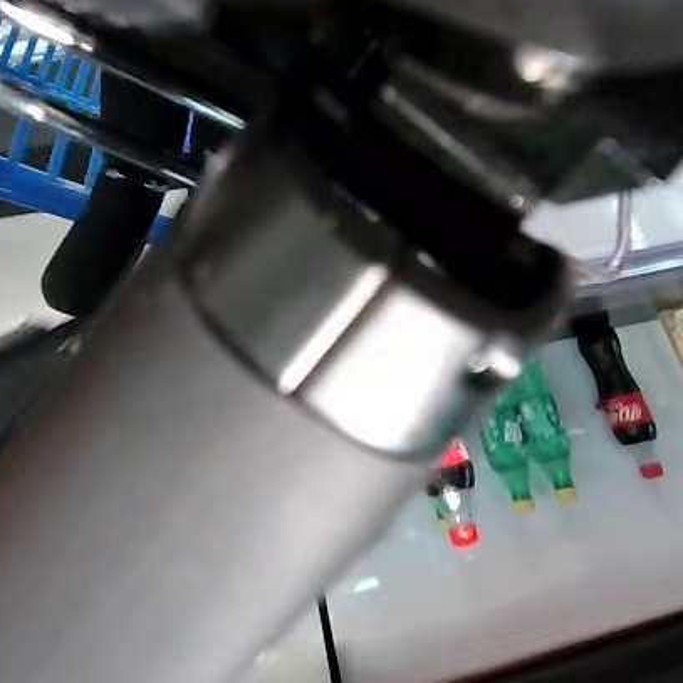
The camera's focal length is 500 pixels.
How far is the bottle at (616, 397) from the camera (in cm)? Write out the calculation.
True size ≈ 6.0 cm
Endpoints: (600, 405), (638, 388)
Apparent size = √((638 - 600)² + (405 - 388)²) = 42 px
Depth = focal length × true size / apparent size = 500 × 6.0 / 42 = 71.4 cm
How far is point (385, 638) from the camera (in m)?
0.667
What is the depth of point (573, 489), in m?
0.706
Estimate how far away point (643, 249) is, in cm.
57.1
